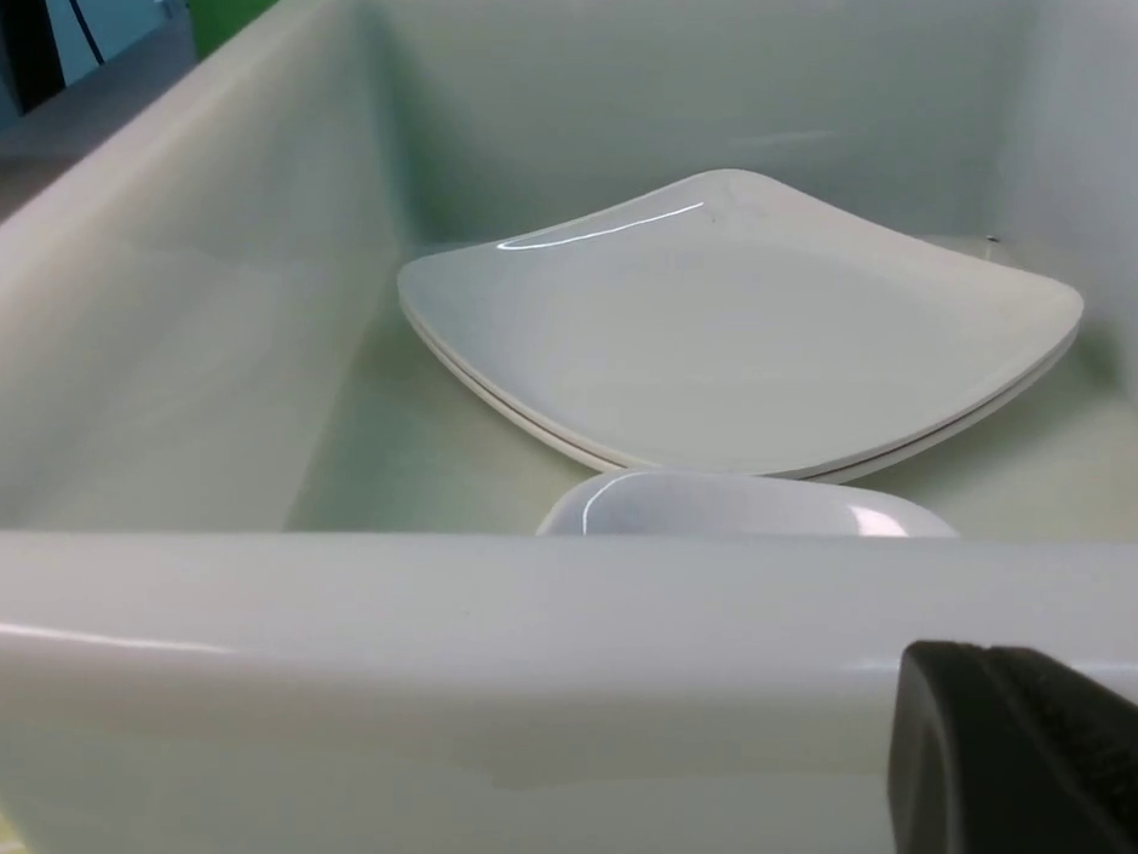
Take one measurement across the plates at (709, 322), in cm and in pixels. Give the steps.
Actual size ≈ 27.2 cm
Endpoints: (402, 307), (1073, 340)
Size in the image = √((1073 - 402)² + (340 - 307)²) = 672 px
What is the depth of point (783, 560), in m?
0.15
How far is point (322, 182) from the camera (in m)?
0.46
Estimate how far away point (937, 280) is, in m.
0.51
